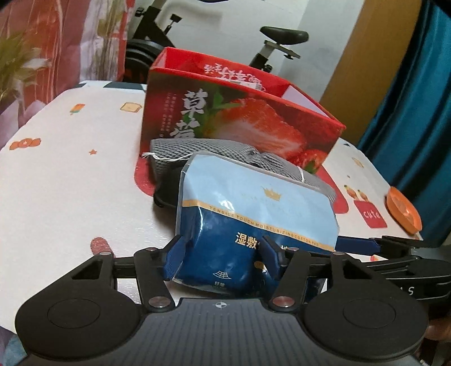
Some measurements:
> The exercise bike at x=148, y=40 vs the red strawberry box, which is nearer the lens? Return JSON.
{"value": "red strawberry box"}
